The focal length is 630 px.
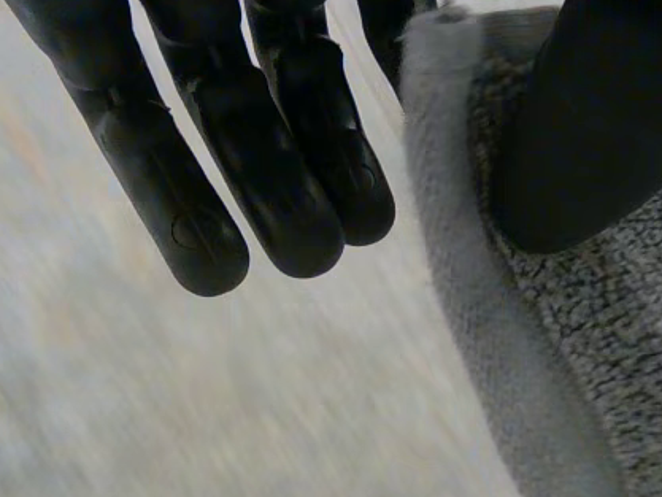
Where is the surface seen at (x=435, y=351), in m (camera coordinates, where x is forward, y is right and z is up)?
(0.650, 0.111, -0.109)

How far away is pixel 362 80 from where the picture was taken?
66.9 centimetres

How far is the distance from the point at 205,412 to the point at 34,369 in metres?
0.168

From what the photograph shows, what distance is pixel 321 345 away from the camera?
2.100 ft

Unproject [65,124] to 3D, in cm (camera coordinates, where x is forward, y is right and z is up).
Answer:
(63.9, -26.0, 12.1)

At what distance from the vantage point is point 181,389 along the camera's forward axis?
0.625m

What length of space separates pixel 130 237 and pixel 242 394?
19.1cm

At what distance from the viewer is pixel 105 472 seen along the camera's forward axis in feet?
2.008

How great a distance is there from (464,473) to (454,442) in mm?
36

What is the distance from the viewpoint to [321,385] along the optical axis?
636 millimetres

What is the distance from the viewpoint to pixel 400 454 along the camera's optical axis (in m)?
0.637

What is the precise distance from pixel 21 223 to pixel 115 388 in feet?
0.604

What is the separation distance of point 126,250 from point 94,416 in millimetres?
166

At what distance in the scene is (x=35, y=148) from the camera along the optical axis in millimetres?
634

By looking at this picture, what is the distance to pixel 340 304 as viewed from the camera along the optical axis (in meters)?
0.645

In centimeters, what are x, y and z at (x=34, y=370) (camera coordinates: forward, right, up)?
(61.5, -28.6, -11.9)

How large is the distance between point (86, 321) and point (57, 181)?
14.0 cm

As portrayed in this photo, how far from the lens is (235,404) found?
2.059 ft
